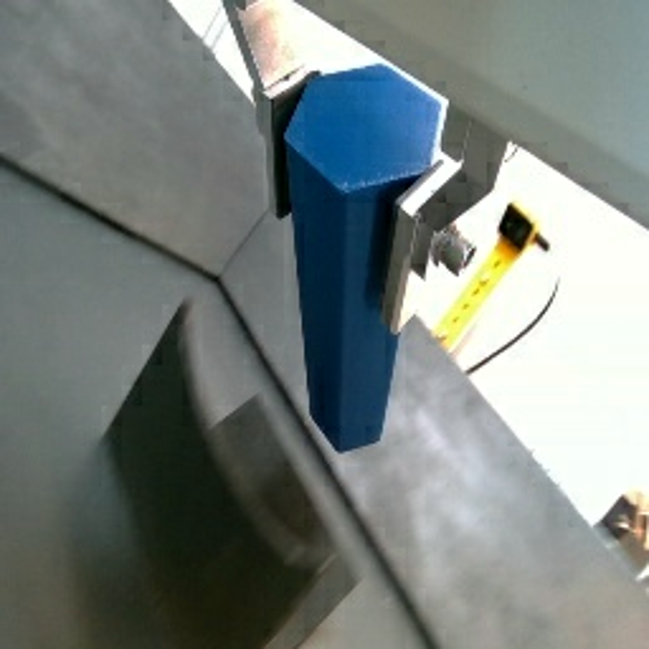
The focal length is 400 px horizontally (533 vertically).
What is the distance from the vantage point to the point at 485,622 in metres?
0.336

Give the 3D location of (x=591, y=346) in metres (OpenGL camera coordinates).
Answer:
(0.351, -0.018, -0.502)

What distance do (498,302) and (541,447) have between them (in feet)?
0.509

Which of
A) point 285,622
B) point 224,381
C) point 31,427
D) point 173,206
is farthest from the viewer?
point 173,206

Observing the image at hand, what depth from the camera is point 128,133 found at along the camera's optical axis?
15.40 inches

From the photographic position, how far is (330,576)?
0.781ft

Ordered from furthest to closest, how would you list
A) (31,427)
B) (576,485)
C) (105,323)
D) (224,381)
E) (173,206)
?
(576,485), (173,206), (224,381), (105,323), (31,427)

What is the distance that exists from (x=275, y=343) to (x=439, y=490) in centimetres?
21.2

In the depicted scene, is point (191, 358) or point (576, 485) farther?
point (576, 485)

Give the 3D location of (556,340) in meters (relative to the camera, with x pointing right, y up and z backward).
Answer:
(0.317, -0.013, -0.521)

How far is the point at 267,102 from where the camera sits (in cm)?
12.9

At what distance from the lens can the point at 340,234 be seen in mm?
119

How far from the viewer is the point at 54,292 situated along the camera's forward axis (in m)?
0.260

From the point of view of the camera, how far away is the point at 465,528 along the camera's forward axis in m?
0.376

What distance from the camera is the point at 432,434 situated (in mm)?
424

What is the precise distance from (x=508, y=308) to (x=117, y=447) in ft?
1.683

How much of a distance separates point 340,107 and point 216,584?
14.9 cm

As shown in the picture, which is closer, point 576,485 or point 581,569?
point 581,569

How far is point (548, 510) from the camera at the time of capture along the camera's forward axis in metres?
0.397

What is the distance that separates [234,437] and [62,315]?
0.412 feet

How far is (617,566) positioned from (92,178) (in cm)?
56.5

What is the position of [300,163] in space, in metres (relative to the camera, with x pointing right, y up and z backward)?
(-0.005, 0.038, -0.122)

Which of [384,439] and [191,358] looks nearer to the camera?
[191,358]
